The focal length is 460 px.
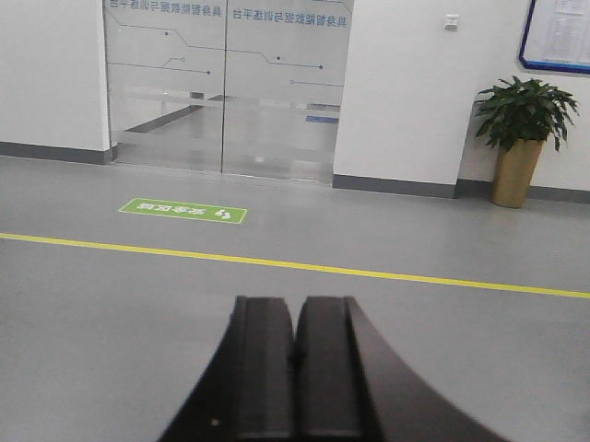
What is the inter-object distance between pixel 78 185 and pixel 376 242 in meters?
2.067

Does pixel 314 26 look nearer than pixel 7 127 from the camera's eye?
Yes

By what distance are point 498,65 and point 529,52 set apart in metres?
0.237

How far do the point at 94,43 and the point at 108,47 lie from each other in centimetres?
10.4

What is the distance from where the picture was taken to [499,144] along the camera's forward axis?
360.0 cm

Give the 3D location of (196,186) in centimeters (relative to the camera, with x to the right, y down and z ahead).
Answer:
(-73.7, -15.0, 331.9)

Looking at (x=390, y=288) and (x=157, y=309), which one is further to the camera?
(x=390, y=288)

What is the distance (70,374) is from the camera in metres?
1.426

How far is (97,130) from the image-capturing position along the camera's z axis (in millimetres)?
3582

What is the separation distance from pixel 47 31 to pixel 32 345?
8.979 feet

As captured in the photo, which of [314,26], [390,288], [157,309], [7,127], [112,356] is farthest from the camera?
[7,127]

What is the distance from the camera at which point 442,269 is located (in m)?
2.341

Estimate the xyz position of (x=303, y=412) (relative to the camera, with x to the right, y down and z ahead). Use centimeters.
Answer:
(0.1, 4.1, 8.9)

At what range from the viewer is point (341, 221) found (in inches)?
113.24

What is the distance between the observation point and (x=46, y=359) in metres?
1.479

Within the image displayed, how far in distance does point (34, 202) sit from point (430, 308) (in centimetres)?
237.1

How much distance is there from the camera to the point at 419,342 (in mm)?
1734

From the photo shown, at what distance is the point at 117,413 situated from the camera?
1.293 meters

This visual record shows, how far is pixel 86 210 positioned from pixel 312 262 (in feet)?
4.692

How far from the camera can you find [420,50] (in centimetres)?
329.3

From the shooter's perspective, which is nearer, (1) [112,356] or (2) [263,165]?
(1) [112,356]

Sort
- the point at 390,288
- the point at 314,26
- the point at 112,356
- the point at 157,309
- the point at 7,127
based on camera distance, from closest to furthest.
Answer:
the point at 112,356
the point at 157,309
the point at 390,288
the point at 314,26
the point at 7,127

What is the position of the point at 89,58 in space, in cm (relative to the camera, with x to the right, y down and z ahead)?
(-156.2, -112.0, 342.4)
